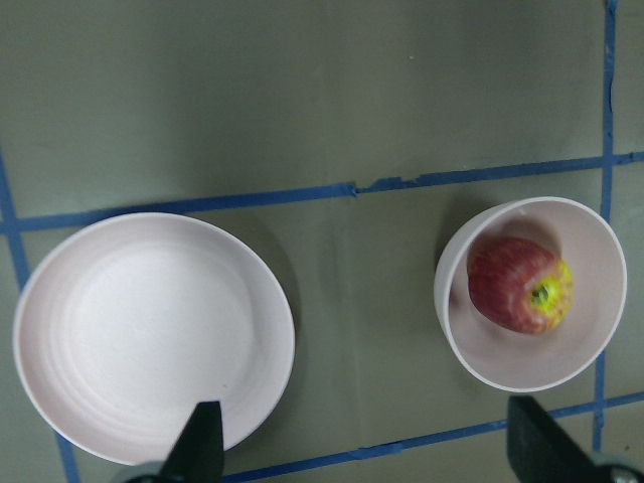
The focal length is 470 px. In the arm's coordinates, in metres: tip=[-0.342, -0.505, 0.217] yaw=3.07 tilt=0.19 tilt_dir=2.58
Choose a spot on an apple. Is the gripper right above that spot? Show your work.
Apple: pixel (519, 284)
Going straight down, the gripper lands at: (294, 263)
Error right in the image ≈ 0.162 m
Error up in the image ≈ -0.010 m
Image right, in the arm's axes = (cos(yaw), sin(yaw)) = (cos(3.07), sin(3.07)) = (-0.997, 0.072)
Image up, in the arm's axes = (-sin(yaw), cos(yaw)) = (-0.072, -0.997)
Move = error right × image right + error up × image up = 0.162 × (-0.997, 0.072) + (-0.010) × (-0.072, -0.997) = (-0.161, 0.022) m
Target = tip + move = (-0.342, -0.505) + (-0.161, 0.022) = (-0.503, -0.483) m
Length of the move = √((-0.161)² + 0.022²) = 0.162 m
Lined up (within 0.02 m)? 0.162 ≥ 0.02, so no
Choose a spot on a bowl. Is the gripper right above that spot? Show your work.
Bowl: pixel (510, 361)
Going straight down, the gripper lands at: (294, 263)
Error right in the image ≈ 0.172 m
Error up in the image ≈ -0.083 m
Image right, in the arm's axes = (cos(yaw), sin(yaw)) = (cos(3.07), sin(3.07)) = (-0.997, 0.072)
Image up, in the arm's axes = (-sin(yaw), cos(yaw)) = (-0.072, -0.997)
Move = error right × image right + error up × image up = 0.172 × (-0.997, 0.072) + (-0.083) × (-0.072, -0.997) = (-0.166, 0.095) m
Target = tip + move = (-0.342, -0.505) + (-0.166, 0.095) = (-0.508, -0.410) m
Length of the move = √((-0.166)² + 0.095²) = 0.191 m
Lined up (within 0.02 m)? 0.191 ≥ 0.02, so no
